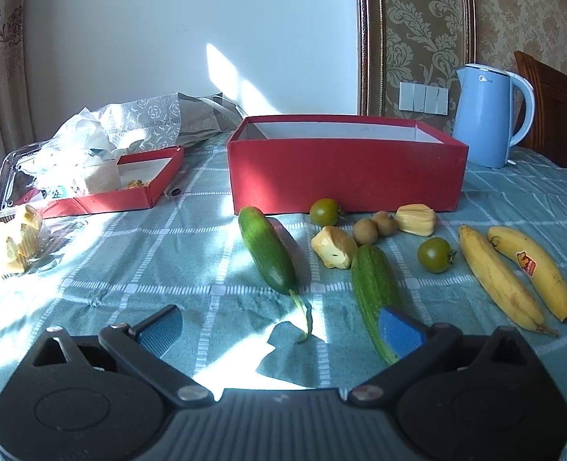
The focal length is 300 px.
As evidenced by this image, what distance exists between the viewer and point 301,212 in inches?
14.57

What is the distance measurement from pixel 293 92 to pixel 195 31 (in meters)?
0.381

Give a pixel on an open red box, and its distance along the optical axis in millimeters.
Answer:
[347, 173], 343 millimeters

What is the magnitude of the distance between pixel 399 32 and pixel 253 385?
92.7 centimetres

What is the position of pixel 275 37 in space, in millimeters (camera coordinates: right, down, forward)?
(-22, -592, 779)

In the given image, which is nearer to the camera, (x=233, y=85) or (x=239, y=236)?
(x=239, y=236)

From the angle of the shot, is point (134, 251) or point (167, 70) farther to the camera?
point (167, 70)

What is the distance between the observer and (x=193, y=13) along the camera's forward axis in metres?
0.728

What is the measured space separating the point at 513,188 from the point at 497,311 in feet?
1.270

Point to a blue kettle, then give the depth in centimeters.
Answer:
(489, 115), 51.0 centimeters

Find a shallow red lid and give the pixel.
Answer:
(131, 181)

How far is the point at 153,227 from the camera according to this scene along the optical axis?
1.188ft

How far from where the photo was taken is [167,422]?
0.048m

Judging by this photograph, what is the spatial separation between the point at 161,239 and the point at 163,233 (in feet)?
0.035

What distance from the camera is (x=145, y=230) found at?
0.353 meters

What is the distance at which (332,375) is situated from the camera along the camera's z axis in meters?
0.185

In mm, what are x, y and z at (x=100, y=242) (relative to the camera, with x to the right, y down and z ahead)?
(-239, 15, 337)

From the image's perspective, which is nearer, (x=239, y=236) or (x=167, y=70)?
(x=239, y=236)

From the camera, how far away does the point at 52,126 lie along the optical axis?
872mm

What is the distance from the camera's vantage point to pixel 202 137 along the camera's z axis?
0.729m
